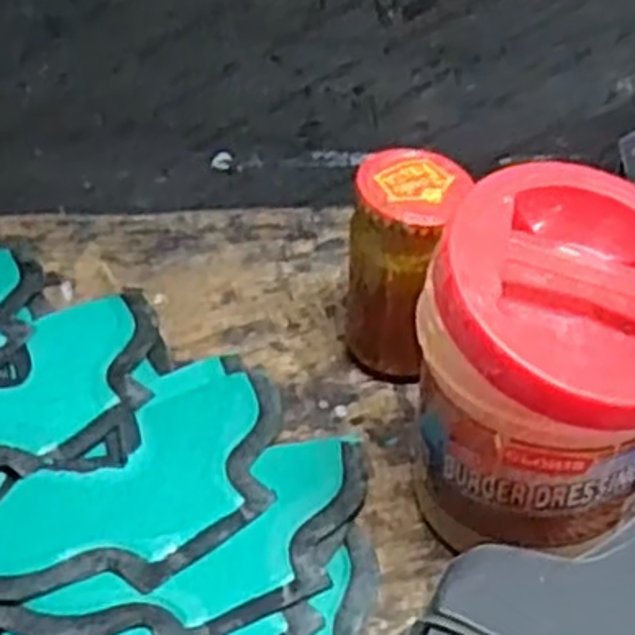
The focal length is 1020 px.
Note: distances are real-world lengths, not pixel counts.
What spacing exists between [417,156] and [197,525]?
214mm

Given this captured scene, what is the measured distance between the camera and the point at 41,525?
0.47 m

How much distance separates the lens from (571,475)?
40.8cm

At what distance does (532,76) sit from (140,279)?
0.961 feet

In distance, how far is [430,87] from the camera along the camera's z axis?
693 millimetres

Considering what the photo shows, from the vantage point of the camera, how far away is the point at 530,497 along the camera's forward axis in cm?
42.3

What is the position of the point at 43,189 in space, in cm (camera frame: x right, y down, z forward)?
(-18.9, -8.7, 73.5)

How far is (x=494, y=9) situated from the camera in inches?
25.54

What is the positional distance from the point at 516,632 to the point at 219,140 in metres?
0.43

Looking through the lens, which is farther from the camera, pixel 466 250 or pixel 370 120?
pixel 370 120

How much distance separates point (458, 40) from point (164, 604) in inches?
16.10

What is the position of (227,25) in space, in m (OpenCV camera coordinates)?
(-0.054, -0.177, 0.653)

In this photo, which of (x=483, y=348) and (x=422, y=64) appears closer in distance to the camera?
(x=483, y=348)

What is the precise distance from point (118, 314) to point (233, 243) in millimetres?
98

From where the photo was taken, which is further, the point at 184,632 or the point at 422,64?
the point at 422,64

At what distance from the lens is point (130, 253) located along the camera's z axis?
64.9 cm

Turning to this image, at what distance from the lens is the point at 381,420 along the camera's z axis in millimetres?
543

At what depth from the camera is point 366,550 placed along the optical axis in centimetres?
47.5

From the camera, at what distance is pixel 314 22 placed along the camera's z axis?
0.65 meters

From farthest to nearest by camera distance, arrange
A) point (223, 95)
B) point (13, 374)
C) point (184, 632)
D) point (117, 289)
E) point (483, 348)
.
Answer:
point (223, 95), point (117, 289), point (13, 374), point (184, 632), point (483, 348)

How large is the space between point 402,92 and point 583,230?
10.98 inches

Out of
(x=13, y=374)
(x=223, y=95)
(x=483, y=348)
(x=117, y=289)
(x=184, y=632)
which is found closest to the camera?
(x=483, y=348)

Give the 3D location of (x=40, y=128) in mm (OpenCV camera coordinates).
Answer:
(-183, -123, 709)
